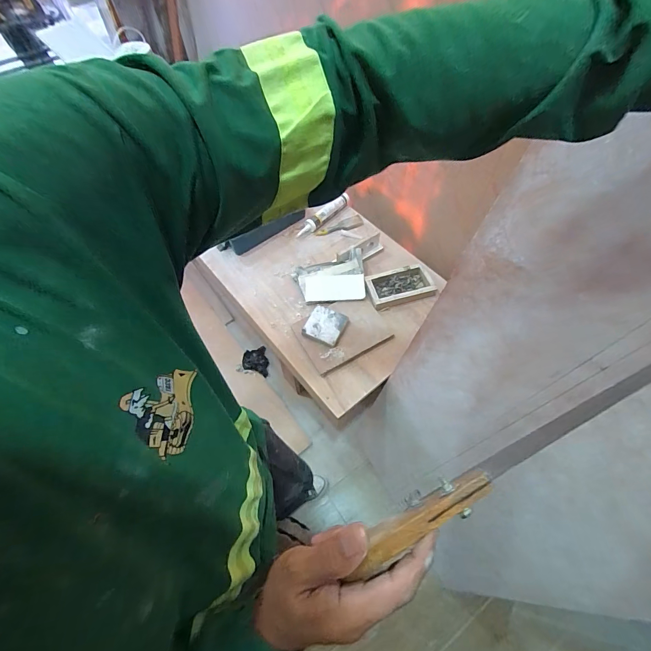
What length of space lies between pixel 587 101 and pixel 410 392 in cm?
78.3

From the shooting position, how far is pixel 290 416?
1550mm

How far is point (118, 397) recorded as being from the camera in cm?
22.0

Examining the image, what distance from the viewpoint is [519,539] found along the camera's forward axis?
751mm

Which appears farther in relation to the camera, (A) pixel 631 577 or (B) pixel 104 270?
(A) pixel 631 577

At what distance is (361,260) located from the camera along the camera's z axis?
1207 millimetres

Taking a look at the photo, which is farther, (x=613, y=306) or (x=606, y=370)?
(x=606, y=370)

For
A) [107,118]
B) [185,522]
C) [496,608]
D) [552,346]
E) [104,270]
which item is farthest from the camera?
[496,608]

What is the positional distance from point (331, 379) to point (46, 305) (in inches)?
34.91

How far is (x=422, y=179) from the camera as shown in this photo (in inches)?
43.63

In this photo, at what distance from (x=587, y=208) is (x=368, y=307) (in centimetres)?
73.9

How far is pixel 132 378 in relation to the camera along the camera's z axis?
0.751ft

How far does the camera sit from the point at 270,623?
0.278m

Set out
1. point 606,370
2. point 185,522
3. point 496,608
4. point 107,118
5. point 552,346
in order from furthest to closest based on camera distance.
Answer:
point 496,608, point 552,346, point 606,370, point 185,522, point 107,118

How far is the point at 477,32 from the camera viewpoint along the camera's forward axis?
0.241 metres

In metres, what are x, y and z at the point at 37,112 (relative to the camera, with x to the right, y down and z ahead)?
(-0.141, -0.105, 0.170)

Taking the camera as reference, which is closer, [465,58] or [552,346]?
[465,58]

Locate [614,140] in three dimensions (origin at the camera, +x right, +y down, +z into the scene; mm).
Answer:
(307, -197, 370)

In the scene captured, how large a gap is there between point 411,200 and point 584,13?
1.027 metres

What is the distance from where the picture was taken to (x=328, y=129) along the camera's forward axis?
0.863 feet

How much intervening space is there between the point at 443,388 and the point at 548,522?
312 millimetres

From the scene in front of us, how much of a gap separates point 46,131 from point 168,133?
0.200 feet

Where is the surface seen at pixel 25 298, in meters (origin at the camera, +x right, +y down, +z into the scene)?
(-0.155, -0.014, 0.179)
